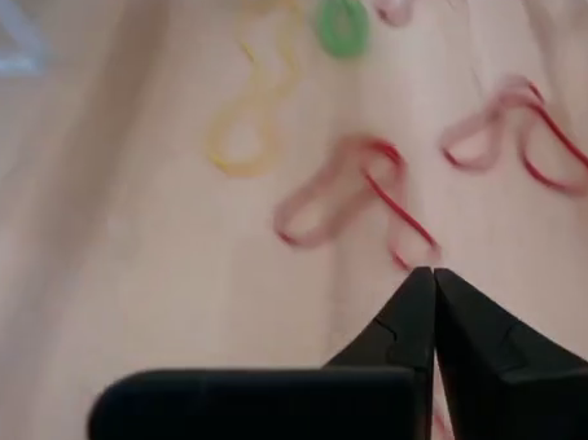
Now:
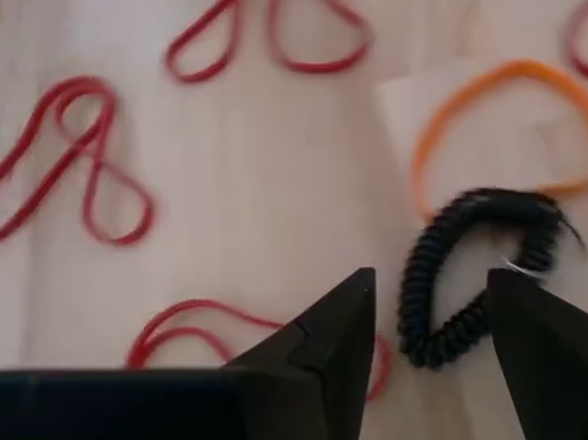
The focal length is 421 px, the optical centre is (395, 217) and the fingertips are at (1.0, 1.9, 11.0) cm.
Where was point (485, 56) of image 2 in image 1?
out of view
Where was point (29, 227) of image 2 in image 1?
[333, 241]
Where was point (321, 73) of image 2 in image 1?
[561, 191]
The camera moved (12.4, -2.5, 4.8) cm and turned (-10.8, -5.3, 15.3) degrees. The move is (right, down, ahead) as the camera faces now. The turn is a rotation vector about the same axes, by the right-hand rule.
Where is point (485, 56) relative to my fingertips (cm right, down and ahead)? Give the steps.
Same point in image 1: out of view, so can't triangulate
Estimated depth: about 14.8 cm
Right of the camera = (x - centre x) * depth / focal length = (485 - 395) * 14.8 / 421 = 3.2 cm
Down from the camera = (y - centre y) * depth / focal length = (56 - 217) * 14.8 / 421 = -5.7 cm
From the fingertips = (right, down, depth) - fingertips = (3.2, -5.7, 14.8) - (1.0, 1.9, 11.0) = (2.2, -7.6, 3.8) cm
Between the fingers? no
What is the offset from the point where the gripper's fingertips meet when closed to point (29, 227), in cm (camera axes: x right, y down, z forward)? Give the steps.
Same point in image 1: (333, 241)
Lens distortion: small
With the camera's turn undone = (333, 241) rotated by (10.8, 5.3, -15.3) degrees = (370, 173)
Disparity in x = 370 - 29 = 341 px
Pixels from centre = 370 - 395 = -25 px
Depth = (focal length * move right - pixels from centre * move ahead) / disparity = (421 * 12.4 - (-25) * 4.8) / 341 = (5220.4 - (-120)) / 341 = 5340.4 / 341 = 15.7 cm
Right of the camera: about -13.9 cm
Down from the camera: about 0.4 cm
From the fingertips = (right, down, depth) - fingertips = (-13.9, 0.4, 15.7) - (1.0, 1.9, 11.0) = (-14.9, -1.5, 4.7) cm
Between the fingers? no
